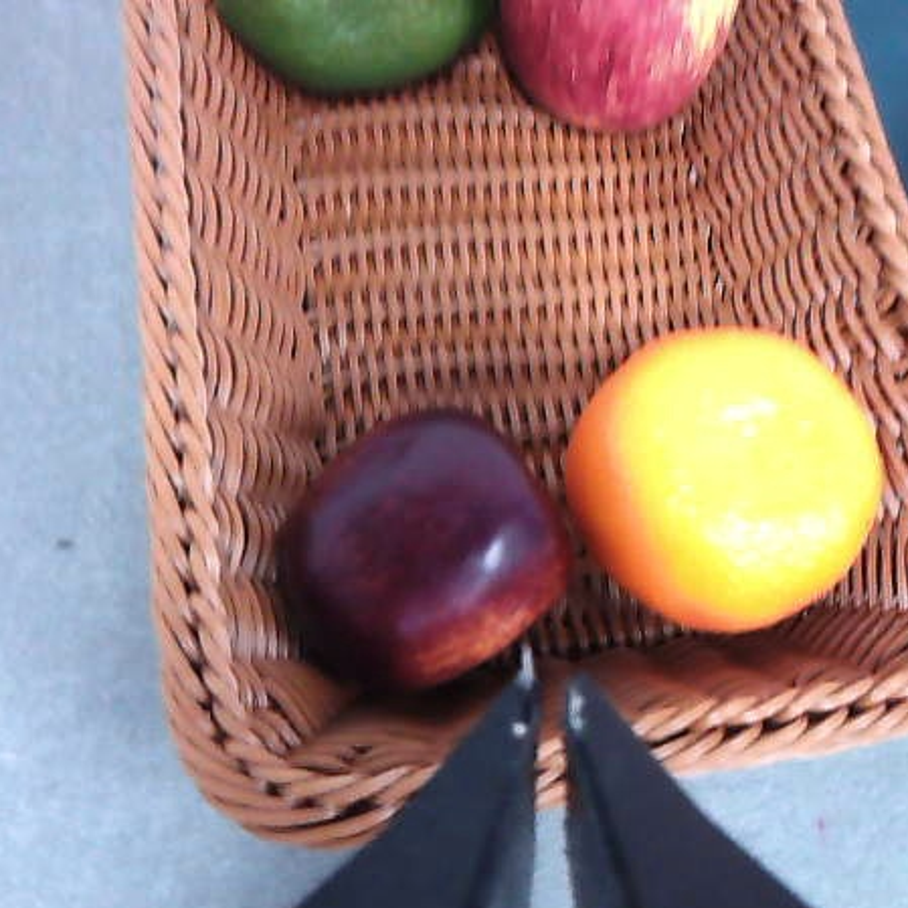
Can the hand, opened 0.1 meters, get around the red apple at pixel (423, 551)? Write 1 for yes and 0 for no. 1
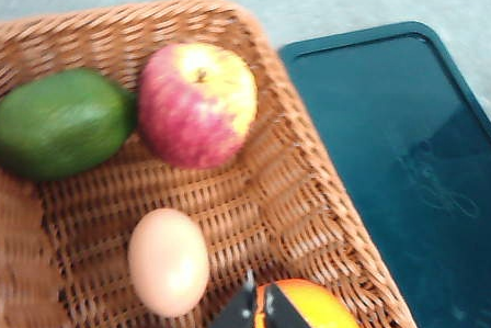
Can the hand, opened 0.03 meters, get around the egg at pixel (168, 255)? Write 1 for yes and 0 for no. 0
